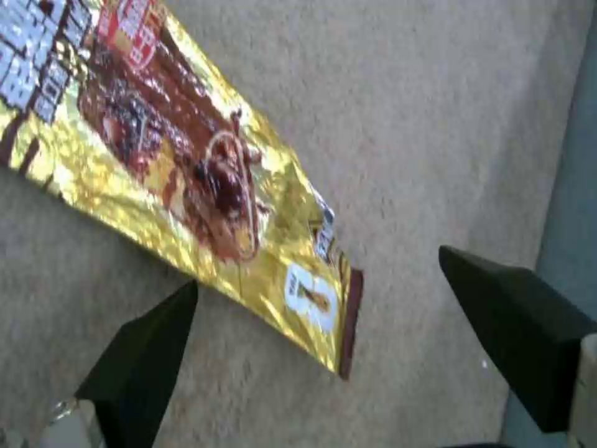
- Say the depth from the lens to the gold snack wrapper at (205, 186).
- From the lens, the gold snack wrapper at (205, 186) is about 12.7 cm away.
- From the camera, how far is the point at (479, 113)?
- In camera coordinates, the point at (479, 113) has a depth of 32.0 cm.
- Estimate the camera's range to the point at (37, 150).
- From the viewpoint of this photo, the point at (37, 150) is 9.9 cm away.
